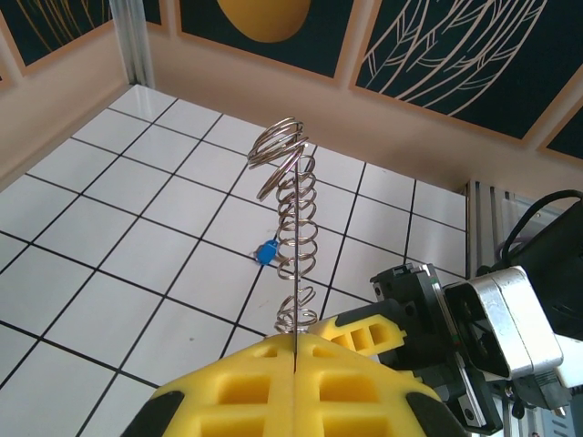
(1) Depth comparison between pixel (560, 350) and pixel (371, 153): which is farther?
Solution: pixel (371, 153)
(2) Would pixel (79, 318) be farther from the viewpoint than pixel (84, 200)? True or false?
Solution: false
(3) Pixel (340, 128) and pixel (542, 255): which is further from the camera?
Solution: pixel (340, 128)
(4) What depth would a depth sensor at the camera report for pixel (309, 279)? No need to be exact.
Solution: 515 millimetres
